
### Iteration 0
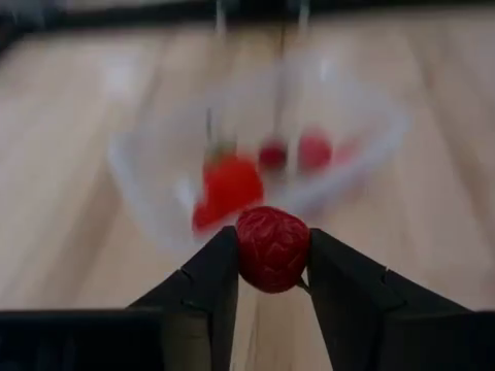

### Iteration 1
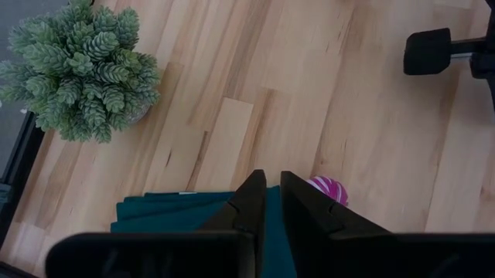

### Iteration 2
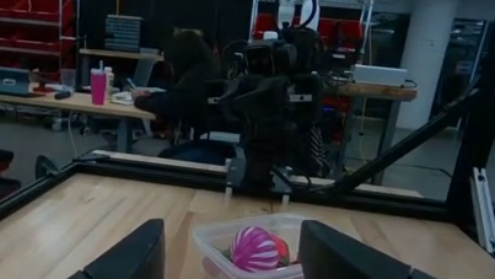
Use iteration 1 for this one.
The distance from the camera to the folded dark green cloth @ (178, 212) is 31.2 centimetres.
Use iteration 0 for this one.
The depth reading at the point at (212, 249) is 8.7 centimetres.
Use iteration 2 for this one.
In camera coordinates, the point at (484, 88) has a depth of 74.6 centimetres.
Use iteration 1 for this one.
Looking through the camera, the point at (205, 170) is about 32.9 centimetres away.
